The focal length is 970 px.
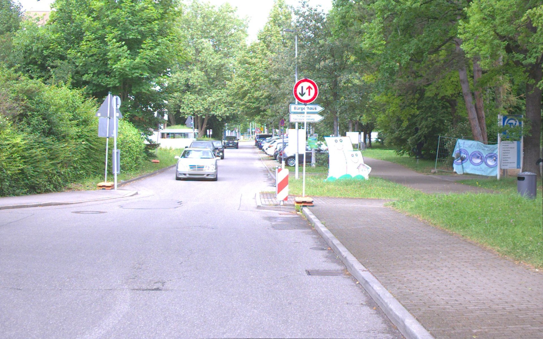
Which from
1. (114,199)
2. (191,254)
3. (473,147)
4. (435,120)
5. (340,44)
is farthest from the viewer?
(435,120)

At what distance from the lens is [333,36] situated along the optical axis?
40399mm

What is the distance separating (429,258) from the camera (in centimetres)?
1235

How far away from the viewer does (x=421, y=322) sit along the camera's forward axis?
7.96m

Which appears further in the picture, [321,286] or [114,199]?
[114,199]

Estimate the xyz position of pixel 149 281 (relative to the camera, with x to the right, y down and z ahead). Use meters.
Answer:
(-1.36, 1.30, 10.99)

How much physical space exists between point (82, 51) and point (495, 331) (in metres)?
39.3

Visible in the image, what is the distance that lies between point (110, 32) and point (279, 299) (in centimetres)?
3579

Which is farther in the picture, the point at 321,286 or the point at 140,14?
the point at 140,14

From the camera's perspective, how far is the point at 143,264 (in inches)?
492

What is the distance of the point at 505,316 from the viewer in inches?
319

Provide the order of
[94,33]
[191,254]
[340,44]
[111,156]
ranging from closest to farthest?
[191,254] → [111,156] → [340,44] → [94,33]

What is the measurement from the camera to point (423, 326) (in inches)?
307

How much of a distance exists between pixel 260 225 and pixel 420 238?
4.61 metres

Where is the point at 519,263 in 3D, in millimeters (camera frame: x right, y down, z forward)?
(2956, 1153, 11469)

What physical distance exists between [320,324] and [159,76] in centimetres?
3713

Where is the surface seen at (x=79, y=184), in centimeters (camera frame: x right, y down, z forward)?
(-584, 54, 2966)

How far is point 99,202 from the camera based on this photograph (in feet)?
82.1

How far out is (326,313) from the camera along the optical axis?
8966 millimetres

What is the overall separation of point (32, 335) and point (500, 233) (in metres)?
8.02

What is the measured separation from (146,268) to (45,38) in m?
36.9

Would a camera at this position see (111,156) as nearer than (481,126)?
Yes

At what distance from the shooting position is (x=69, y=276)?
11.3 m
